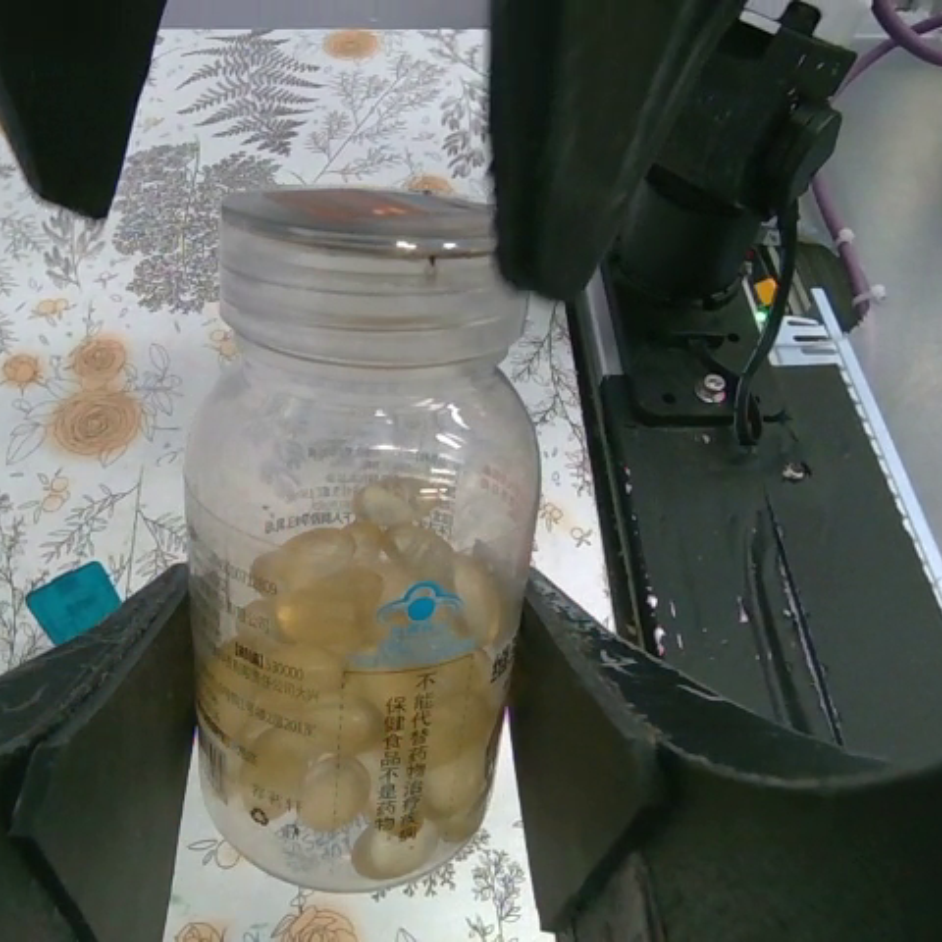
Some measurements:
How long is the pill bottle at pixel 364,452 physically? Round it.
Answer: around 0.10m
